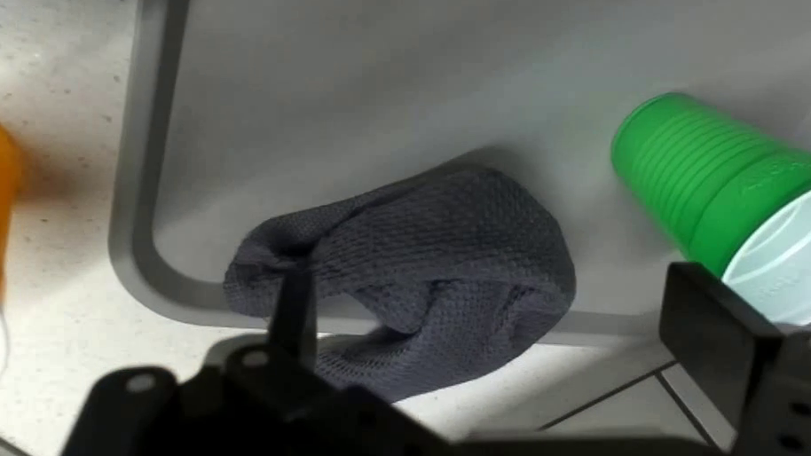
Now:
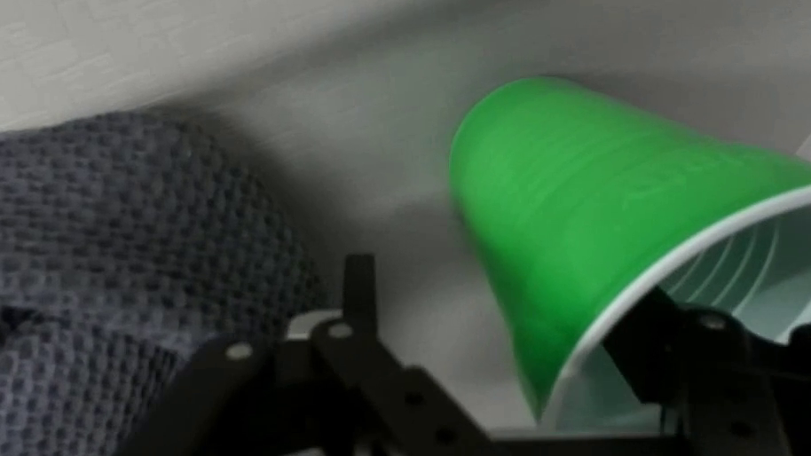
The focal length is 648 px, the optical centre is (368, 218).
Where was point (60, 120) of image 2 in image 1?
[411, 174]
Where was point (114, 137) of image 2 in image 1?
[467, 186]
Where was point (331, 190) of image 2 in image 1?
[547, 180]
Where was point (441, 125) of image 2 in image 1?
[609, 133]
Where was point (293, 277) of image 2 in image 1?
[558, 239]
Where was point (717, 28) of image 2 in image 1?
[768, 47]
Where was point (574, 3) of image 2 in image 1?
[684, 54]
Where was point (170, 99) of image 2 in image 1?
[466, 152]
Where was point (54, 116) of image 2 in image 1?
[407, 173]
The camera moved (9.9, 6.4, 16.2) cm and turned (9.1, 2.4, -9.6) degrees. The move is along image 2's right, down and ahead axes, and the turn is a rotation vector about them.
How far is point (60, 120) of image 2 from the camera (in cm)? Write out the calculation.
In image 1: (411, 174)
Lens distortion: small
Without the rotation = (411, 174) rotated by (-9.1, -2.4, 9.6) degrees = (382, 282)
Disparity in x = 382 - 60 = 322 px
Pixels from centre = 382 - 368 = 14 px
Depth = (focal length · move right - pixels from centre · move ahead) / disparity = (648 · 9.9 - 14 · 16.2) / 322 = (6415.2 - 226.8) / 322 = 6188.4 / 322 = 19.2 cm
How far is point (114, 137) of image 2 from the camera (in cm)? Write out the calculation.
In image 1: (467, 186)
Lens distortion: small
Without the rotation = (467, 186) rotated by (-9.1, -2.4, 9.6) degrees = (435, 303)
Disparity in x = 435 - 114 = 321 px
Pixels from centre = 435 - 368 = 67 px
Depth = (focal length · move right - pixels from centre · move ahead) / disparity = (648 · 9.9 - 67 · 16.2) / 321 = (6415.2 - 1085.4) / 321 = 5329.8 / 321 = 16.6 cm
